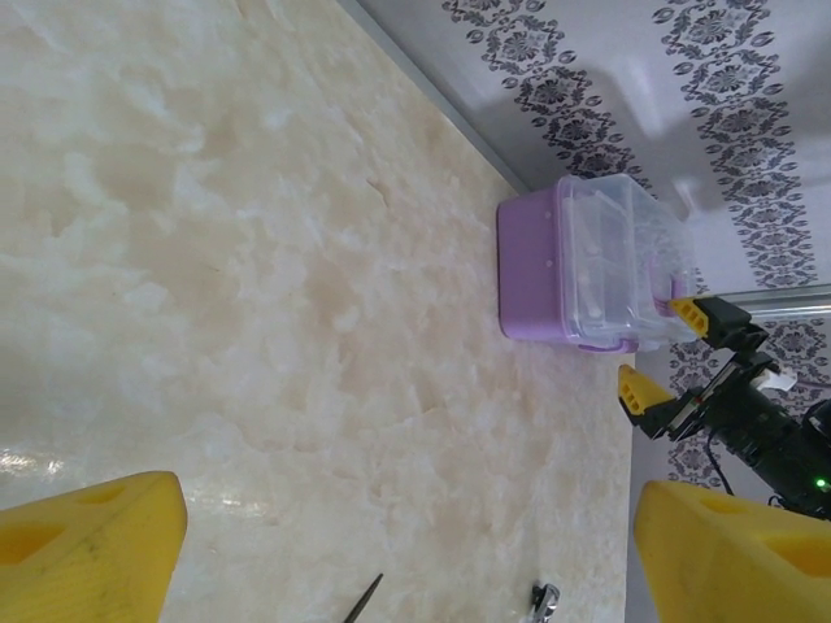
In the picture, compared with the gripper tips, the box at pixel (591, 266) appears higher.
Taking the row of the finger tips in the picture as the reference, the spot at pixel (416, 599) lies below it.
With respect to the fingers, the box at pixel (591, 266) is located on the right.
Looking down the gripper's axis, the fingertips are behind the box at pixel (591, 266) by 14.0 inches.
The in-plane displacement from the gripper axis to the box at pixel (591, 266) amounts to 6.3 inches right and 3.4 inches down.
